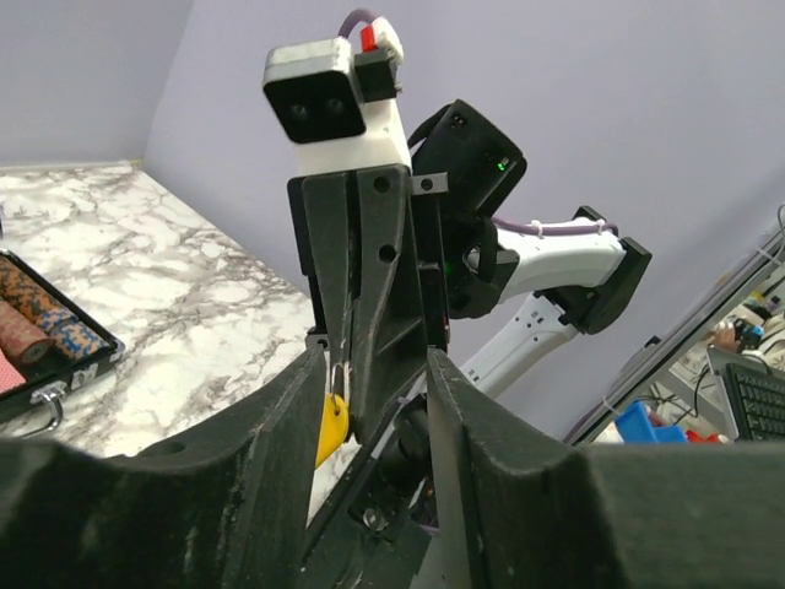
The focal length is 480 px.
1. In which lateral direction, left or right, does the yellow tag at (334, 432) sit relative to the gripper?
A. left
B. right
A
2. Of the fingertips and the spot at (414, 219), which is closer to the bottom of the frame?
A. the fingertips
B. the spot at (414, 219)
A
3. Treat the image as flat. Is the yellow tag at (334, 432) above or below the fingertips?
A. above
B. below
B
